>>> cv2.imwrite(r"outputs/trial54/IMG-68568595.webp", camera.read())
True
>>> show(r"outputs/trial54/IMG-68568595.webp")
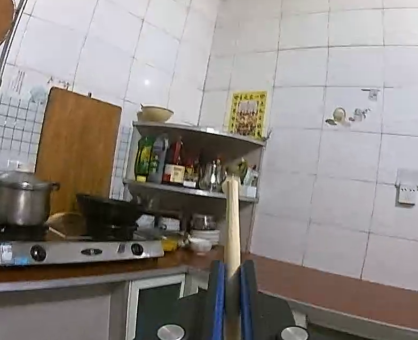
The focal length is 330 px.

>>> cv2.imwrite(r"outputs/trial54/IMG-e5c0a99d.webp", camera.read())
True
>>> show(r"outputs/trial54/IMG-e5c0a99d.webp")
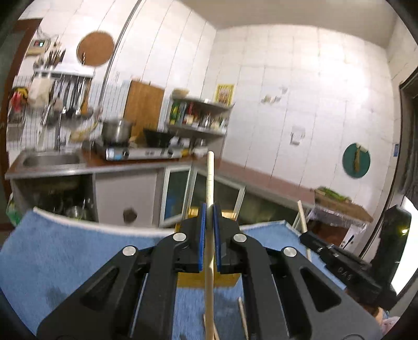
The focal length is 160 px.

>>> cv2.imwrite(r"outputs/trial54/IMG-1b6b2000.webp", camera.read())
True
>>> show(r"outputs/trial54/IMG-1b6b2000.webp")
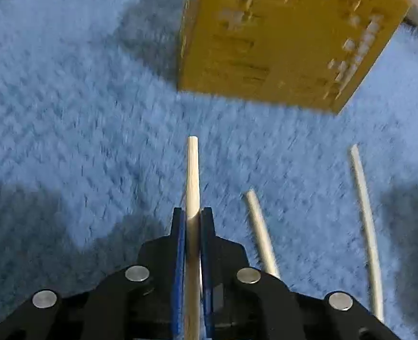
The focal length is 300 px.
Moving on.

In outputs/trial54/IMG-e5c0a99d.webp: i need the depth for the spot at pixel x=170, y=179 52.7 inches
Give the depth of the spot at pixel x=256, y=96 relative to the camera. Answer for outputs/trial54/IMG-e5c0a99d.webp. 65.9 inches
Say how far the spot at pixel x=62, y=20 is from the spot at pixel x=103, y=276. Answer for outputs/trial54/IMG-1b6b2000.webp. 9.3 inches
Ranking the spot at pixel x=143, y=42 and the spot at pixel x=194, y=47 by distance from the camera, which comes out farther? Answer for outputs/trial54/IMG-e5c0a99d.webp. the spot at pixel x=194, y=47
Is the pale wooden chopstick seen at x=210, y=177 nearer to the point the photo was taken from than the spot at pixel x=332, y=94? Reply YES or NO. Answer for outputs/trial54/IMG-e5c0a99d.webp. YES
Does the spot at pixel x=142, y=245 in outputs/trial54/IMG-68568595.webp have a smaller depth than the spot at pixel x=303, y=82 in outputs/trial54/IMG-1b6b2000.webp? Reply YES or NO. NO
